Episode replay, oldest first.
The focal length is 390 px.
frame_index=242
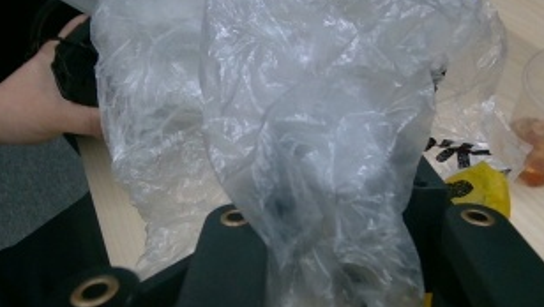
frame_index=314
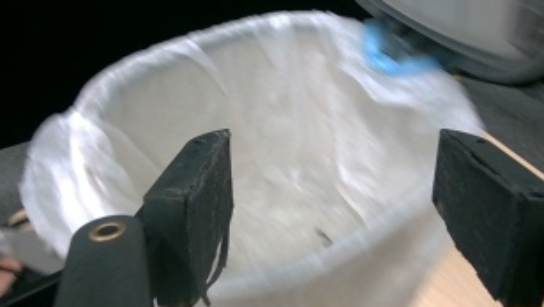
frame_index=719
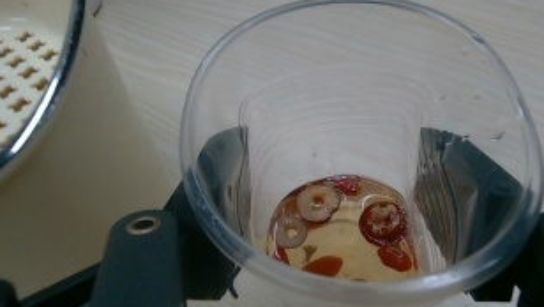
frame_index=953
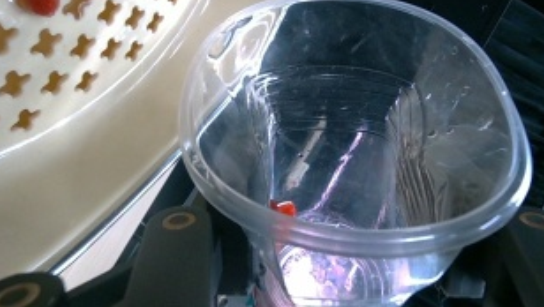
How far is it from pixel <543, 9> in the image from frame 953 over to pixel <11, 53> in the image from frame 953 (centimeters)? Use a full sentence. Measured in 3D, the distance from pixel <543, 9> in the image from frame 953 to pixel <11, 53> in the image from frame 953 is 214.7 cm.
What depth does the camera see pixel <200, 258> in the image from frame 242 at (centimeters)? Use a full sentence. Relative to the camera, pixel <200, 258> in the image from frame 242 sits at a depth of 6.6 cm.
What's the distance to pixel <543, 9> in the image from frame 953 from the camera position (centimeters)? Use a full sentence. From where the picture was taken, pixel <543, 9> in the image from frame 953 is about 165.0 cm away.
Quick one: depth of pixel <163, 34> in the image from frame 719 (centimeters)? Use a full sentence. The z-distance from the camera to pixel <163, 34> in the image from frame 719 is 33.7 cm.
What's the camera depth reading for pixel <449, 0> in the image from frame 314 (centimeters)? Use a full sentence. The depth at pixel <449, 0> in the image from frame 314 is 19.3 cm.
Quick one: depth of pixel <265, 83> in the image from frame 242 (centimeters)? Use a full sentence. Pixel <265, 83> in the image from frame 242 sits 9.1 cm from the camera.
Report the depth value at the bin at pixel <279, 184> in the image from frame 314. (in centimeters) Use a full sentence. The depth at the bin at pixel <279, 184> in the image from frame 314 is 37.9 cm.
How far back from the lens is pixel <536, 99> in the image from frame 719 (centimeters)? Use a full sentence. Relative to the camera, pixel <536, 99> in the image from frame 719 sits at a depth of 24.1 cm.
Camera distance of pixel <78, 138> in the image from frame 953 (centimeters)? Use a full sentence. The distance from the camera to pixel <78, 138> in the image from frame 953 is 11.0 cm.
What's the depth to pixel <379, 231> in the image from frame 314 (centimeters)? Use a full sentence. Pixel <379, 231> in the image from frame 314 has a depth from the camera of 16.5 cm.
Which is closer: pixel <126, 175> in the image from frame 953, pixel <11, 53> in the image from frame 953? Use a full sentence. Of pixel <126, 175> in the image from frame 953 and pixel <11, 53> in the image from frame 953, the one in front from the camera's view is pixel <11, 53> in the image from frame 953.
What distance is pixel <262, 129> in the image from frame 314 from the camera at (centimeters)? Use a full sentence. The depth at pixel <262, 129> in the image from frame 314 is 34.3 cm.
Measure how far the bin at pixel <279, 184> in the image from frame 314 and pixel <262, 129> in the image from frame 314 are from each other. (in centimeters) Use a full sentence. From the bin at pixel <279, 184> in the image from frame 314 to pixel <262, 129> in the image from frame 314 it is 6.4 cm.
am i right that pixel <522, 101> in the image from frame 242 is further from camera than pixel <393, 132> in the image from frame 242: Yep.
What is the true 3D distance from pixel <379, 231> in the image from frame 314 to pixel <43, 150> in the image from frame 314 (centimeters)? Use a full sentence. The segment joining pixel <379, 231> in the image from frame 314 and pixel <43, 150> in the image from frame 314 has a length of 18.3 cm.
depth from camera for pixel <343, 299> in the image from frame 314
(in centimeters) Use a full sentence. Seen from the camera, pixel <343, 299> in the image from frame 314 lies at a depth of 18.6 cm.
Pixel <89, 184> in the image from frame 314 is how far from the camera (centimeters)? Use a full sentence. The z-distance from the camera to pixel <89, 184> in the image from frame 314 is 17.8 cm.
